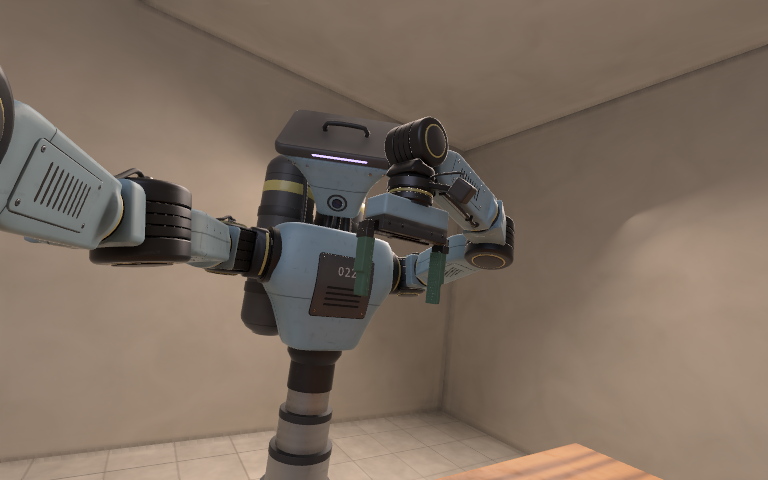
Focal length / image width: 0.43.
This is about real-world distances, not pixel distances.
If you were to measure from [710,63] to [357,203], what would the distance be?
2658mm

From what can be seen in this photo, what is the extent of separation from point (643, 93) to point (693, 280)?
4.338 ft

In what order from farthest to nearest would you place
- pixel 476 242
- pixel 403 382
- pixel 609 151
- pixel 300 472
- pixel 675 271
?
pixel 403 382, pixel 609 151, pixel 675 271, pixel 300 472, pixel 476 242

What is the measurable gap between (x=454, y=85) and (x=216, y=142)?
1.794 m

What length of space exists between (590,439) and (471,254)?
2401 millimetres

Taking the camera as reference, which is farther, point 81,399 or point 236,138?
point 236,138

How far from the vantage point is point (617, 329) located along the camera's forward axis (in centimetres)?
228.7

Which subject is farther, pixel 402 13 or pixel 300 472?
pixel 402 13

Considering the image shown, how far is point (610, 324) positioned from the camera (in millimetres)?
2326

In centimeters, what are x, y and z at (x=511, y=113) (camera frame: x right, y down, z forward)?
(108.4, -107.5, 294.5)

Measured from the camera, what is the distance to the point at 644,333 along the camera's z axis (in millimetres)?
2163

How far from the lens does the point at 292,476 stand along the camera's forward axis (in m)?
0.726

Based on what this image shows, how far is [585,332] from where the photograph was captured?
2446mm

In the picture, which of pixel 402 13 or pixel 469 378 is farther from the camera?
pixel 469 378

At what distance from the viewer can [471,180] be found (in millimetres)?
553

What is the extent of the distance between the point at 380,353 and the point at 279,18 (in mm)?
2627

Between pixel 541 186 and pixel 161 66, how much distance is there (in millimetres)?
2940

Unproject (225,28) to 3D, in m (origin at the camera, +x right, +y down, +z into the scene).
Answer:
(-1.072, -1.431, 2.344)

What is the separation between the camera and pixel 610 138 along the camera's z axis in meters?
2.549

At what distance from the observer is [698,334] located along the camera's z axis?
195.5 centimetres

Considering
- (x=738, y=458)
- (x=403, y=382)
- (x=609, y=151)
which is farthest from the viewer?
(x=403, y=382)

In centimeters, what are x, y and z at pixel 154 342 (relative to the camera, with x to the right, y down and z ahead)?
(-141.5, 63.2, 213.7)

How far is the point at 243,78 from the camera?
2.523 metres
